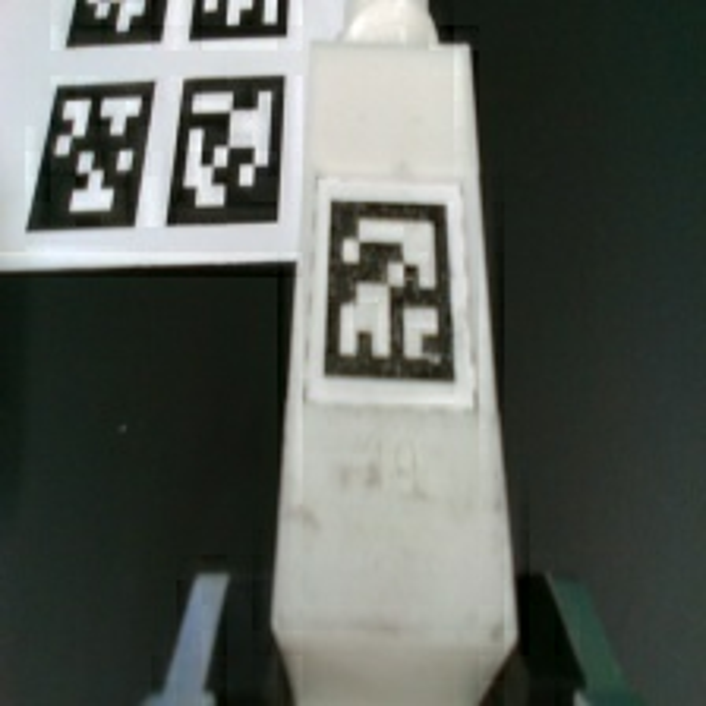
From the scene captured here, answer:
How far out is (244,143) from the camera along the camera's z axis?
223 millimetres

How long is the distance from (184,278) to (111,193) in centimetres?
4.4

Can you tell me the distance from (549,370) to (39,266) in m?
0.208

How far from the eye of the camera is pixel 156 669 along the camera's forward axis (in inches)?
6.43

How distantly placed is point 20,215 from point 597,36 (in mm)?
264

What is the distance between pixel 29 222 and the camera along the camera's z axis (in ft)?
0.709

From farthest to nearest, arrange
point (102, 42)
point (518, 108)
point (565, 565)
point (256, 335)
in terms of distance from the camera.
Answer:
1. point (102, 42)
2. point (518, 108)
3. point (256, 335)
4. point (565, 565)

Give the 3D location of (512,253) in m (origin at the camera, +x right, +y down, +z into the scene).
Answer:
(0.062, -0.021, 0.202)

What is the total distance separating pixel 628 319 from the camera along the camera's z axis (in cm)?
19.2

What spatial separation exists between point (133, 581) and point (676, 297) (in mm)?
209

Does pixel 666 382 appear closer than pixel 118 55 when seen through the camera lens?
Yes

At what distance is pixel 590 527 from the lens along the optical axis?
0.561 feet

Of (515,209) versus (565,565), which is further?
(515,209)

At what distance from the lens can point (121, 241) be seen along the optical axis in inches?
8.30

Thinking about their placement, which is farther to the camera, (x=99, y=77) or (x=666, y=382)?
(x=99, y=77)

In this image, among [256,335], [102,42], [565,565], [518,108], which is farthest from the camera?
[102,42]

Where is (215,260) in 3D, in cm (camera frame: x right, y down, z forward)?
(-5.9, -2.0, 20.6)

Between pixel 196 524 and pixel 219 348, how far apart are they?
40 mm

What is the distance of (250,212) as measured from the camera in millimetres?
212

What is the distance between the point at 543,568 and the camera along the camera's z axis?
6.61 inches

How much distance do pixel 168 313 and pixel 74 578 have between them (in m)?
0.063

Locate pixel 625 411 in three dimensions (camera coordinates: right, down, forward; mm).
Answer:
(97, 13, 182)

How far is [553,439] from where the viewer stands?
0.180 meters
